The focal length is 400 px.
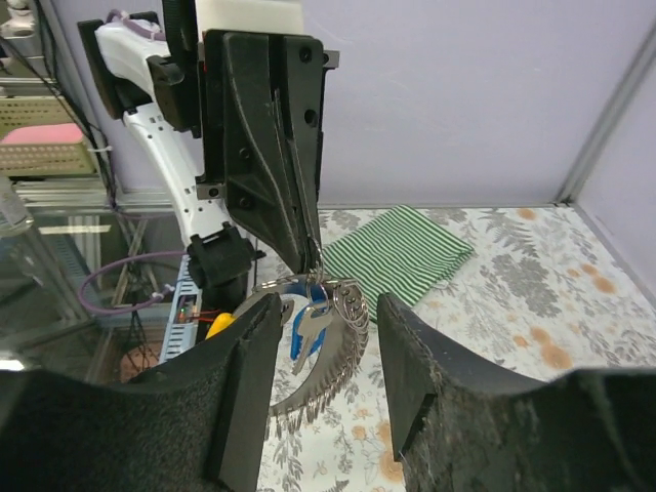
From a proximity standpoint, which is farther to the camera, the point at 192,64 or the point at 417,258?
the point at 417,258

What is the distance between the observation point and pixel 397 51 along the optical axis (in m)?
0.70

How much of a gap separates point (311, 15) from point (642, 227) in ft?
2.40

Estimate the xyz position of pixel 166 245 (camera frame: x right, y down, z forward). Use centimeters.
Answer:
(-31.7, -1.0, 76.8)

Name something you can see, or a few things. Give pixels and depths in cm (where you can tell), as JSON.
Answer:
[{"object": "blue-headed key", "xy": [321, 321], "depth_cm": 19.7}, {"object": "green-and-white striped cloth", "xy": [408, 251], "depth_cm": 74.9}, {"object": "keyring", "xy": [343, 343]}]

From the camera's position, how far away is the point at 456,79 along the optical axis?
745mm

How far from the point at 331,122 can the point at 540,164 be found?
0.49 meters

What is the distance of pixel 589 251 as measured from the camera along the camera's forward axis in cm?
80.2

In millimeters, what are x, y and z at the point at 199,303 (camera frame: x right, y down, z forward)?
(-215, 87, 652)

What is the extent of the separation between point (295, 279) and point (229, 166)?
8.3 centimetres

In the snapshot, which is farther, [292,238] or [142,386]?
[292,238]

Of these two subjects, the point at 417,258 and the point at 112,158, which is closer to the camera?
the point at 417,258

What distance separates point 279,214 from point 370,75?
615mm

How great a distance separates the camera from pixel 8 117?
3.208 feet

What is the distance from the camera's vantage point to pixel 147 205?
82.1cm

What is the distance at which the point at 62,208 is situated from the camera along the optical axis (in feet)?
2.64

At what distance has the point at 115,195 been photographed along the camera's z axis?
82.3cm

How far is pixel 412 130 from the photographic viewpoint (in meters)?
0.81
